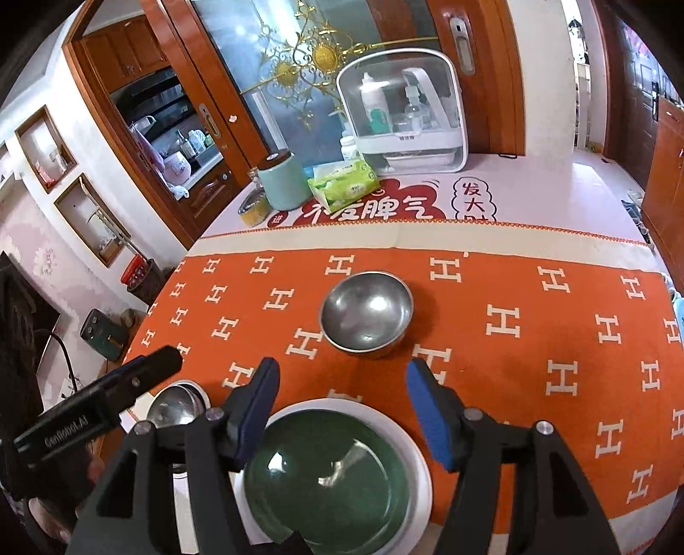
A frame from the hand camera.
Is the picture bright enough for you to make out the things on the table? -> Yes, the scene is well lit and the things on the table are clear.
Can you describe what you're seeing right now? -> I see a table with an orange patterned cloth, metal bowls and a green dish on it, with a clear-fronted storage case and a kitchen doorway behind.
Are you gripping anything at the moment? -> No, the gripper's fingers are open with nothing held between them.
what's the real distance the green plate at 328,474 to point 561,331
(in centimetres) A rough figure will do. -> 32 cm
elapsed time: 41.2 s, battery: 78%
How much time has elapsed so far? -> 41.2 seconds
